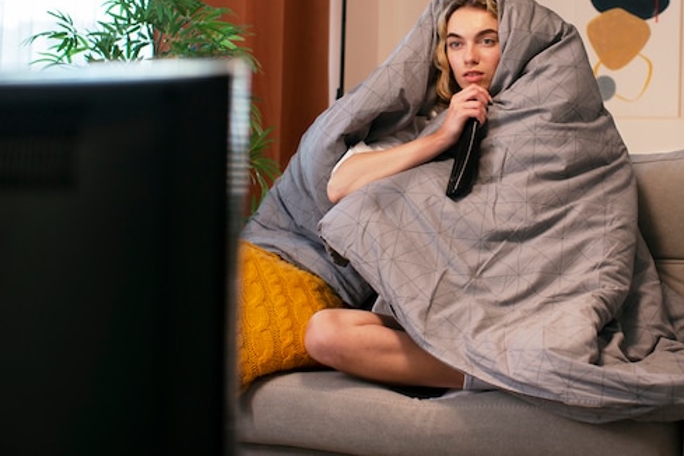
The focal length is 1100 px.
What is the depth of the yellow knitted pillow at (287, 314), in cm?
217.0
